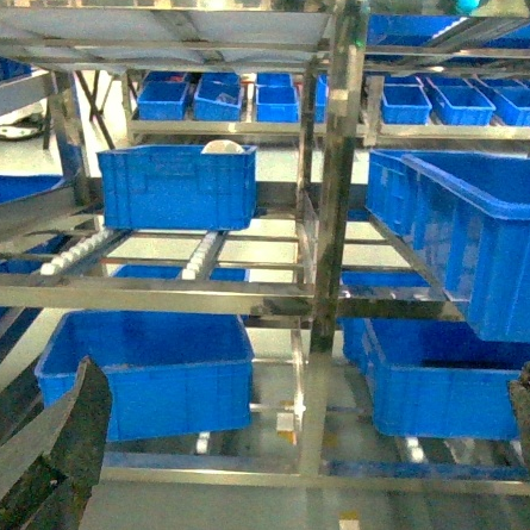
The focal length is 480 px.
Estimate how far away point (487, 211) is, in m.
0.527
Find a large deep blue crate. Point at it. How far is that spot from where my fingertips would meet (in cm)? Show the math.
Where the fingertips would meet: at (312, 386), depth ≈ 10.0 cm
Large deep blue crate: at (178, 369), depth ≈ 94.5 cm
Forward = object depth - fingertip depth = 94.5 - 10.0 = 84.5 cm
Right of the fingertips ≈ -19.2 cm
Down from the fingertips ≈ 15.9 cm
Straight-line distance = sqrt(forward^2 + right^2 + down^2) = sqrt(84.5^2 + (-19.2)^2 + 15.9^2) = 88.1 cm
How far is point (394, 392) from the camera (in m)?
0.987
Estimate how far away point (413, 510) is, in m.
1.175
